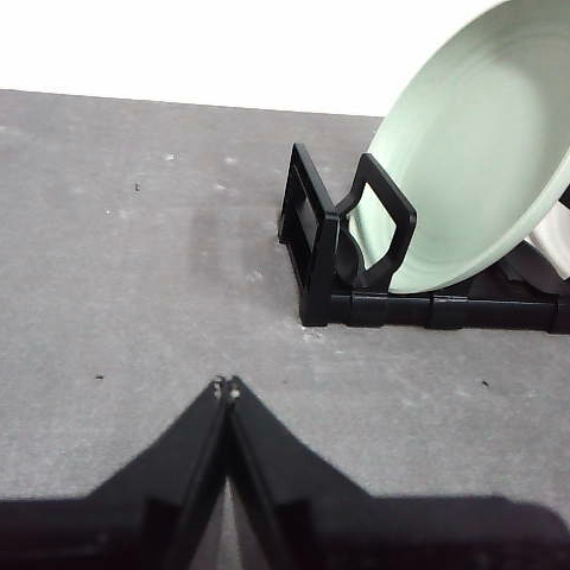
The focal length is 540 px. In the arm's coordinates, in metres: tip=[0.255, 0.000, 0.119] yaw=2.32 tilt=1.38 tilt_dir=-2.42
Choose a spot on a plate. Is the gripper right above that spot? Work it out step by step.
Plate: at (482, 141)
Spot straight below the gripper: below the image
Offset right in the image ≈ 0.163 m
Offset up in the image ≈ 0.240 m
Image right, in the arm's axes = (cos(yaw), sin(yaw)) = (cos(2.32), sin(2.32)) = (-0.681, 0.732)
Image up, in the arm's axes = (-sin(yaw), cos(yaw)) = (-0.732, -0.681)
Move = offset right × image right + offset up × image up = 0.163 × (-0.681, 0.732) + 0.240 × (-0.732, -0.681) = (-0.287, -0.044) m
Goal = tip + move = (0.255, 0.000) + (-0.287, -0.044) = (-0.032, -0.044) m
Distance to move = √((-0.287)² + (-0.044)²) = 0.290 m
Lined up (within 0.02 m)? 0.290 ≥ 0.02, so no
